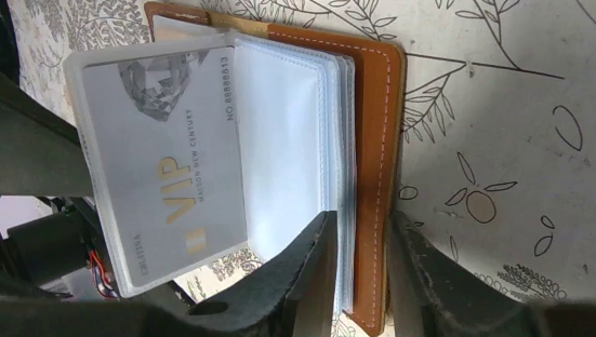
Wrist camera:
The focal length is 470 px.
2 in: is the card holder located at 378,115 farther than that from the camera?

yes

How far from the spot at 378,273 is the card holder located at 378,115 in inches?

~2.1 in

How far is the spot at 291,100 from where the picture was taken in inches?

~5.9 in

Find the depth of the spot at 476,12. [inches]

~4.1 in

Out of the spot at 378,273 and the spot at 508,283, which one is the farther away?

the spot at 378,273

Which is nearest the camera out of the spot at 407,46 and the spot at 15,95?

the spot at 407,46

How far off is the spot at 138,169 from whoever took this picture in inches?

~6.5 in

